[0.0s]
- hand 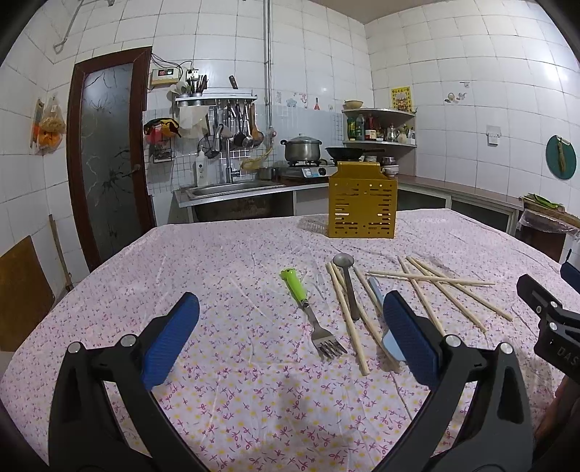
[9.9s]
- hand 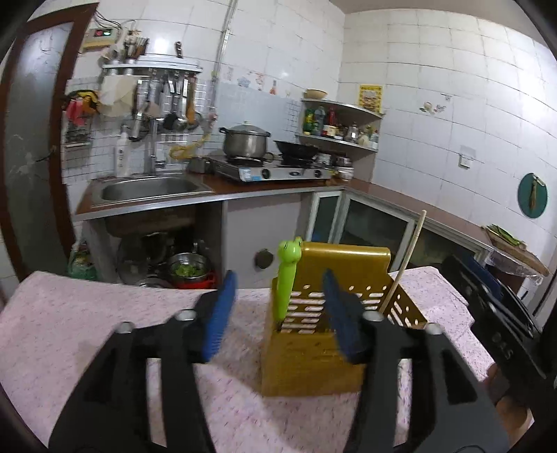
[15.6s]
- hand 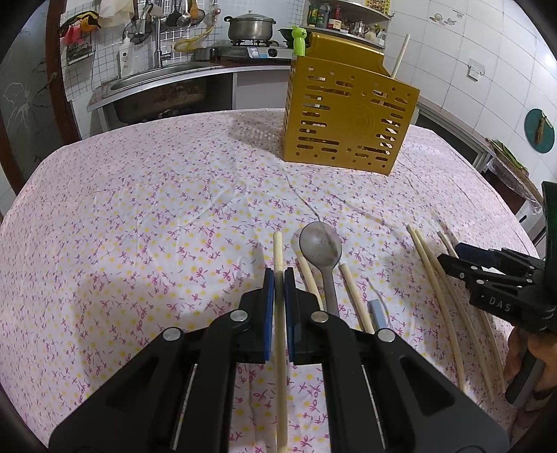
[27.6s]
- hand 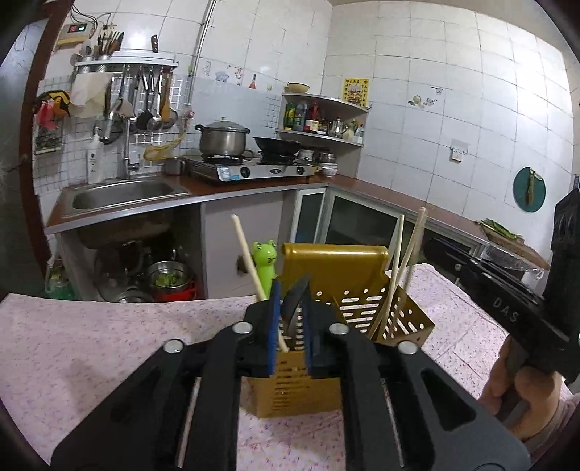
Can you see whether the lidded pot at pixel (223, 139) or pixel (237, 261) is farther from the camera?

pixel (237, 261)

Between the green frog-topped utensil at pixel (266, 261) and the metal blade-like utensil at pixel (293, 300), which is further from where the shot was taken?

green frog-topped utensil

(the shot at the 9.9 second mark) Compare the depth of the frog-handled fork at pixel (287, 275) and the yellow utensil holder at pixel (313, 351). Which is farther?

frog-handled fork

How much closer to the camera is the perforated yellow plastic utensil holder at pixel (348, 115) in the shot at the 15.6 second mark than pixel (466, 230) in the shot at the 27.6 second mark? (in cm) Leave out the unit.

78.8

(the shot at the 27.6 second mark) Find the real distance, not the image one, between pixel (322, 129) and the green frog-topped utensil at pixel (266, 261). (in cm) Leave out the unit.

176.4

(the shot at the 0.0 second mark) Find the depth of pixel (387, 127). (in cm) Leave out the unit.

191.3

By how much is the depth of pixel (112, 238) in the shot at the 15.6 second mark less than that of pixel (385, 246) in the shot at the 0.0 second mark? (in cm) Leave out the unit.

27.1

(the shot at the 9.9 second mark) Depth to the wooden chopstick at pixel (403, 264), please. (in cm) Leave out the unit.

21.3

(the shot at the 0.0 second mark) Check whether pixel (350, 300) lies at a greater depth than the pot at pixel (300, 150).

no

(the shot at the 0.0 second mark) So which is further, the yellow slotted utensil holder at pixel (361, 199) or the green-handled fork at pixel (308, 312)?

yellow slotted utensil holder

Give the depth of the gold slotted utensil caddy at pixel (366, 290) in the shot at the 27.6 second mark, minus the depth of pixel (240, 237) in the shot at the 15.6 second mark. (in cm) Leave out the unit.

4.4

